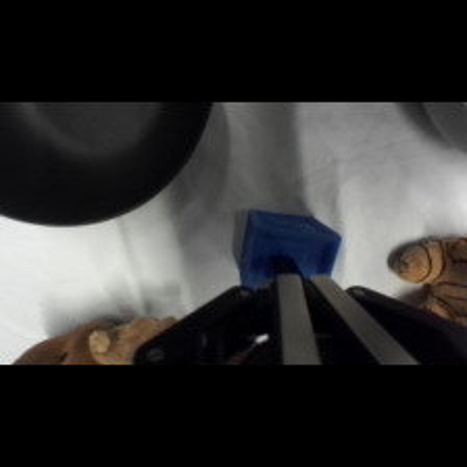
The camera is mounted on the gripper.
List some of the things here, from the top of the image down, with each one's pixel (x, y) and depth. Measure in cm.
black bowl: [61, 163]; 18.0 cm
blue block: [269, 238]; 15.6 cm

